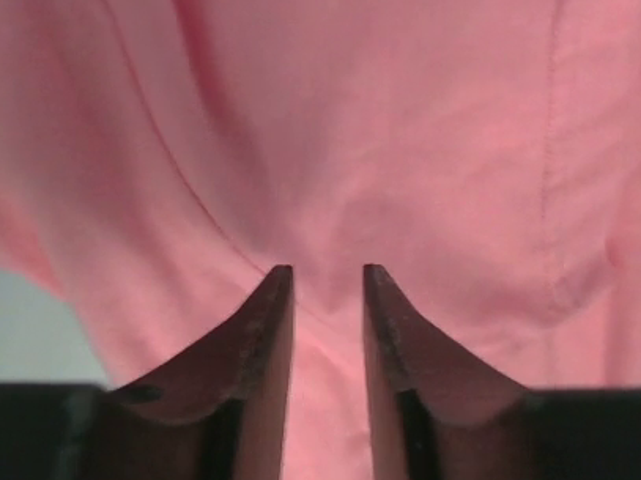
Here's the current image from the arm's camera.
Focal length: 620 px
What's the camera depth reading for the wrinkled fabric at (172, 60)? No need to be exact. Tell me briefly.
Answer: Looking through the camera, the wrinkled fabric at (172, 60) is about 14 centimeters away.
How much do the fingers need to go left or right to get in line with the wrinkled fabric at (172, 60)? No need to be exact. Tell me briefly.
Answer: Taken left-right from the claw, the wrinkled fabric at (172, 60) is located 3 centimeters left.
